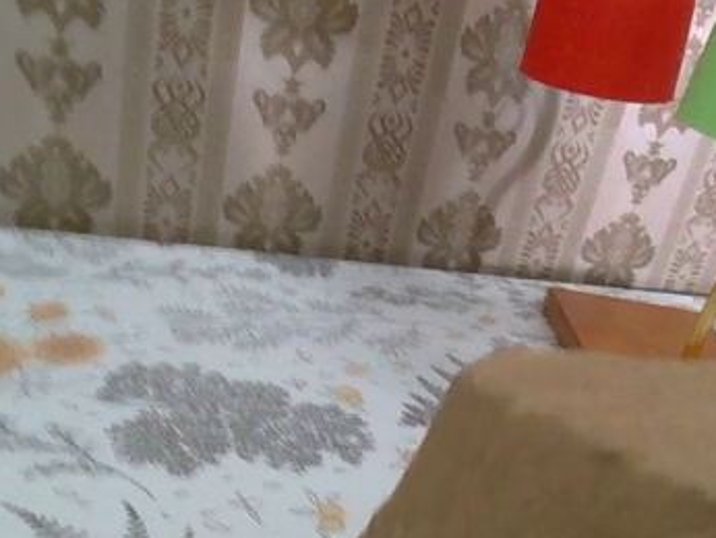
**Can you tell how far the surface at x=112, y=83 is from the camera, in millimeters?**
~518 millimeters

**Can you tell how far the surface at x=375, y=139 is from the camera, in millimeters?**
~569 millimeters

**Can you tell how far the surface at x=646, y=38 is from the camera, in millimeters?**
~399 millimeters

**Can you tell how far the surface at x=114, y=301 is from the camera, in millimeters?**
~460 millimeters

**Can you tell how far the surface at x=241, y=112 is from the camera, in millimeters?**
~542 millimeters

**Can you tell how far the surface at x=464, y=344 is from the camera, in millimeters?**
~496 millimeters

